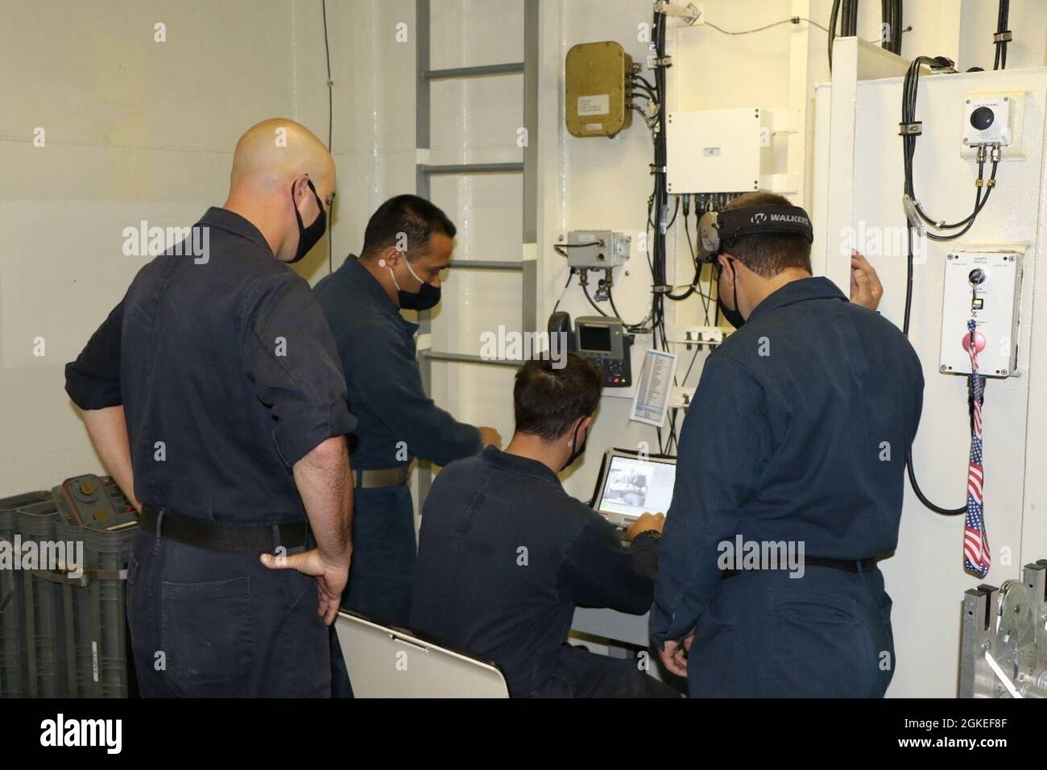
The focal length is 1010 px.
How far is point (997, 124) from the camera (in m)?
2.365
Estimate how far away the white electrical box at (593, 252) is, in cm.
402.0
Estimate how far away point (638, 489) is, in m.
3.543
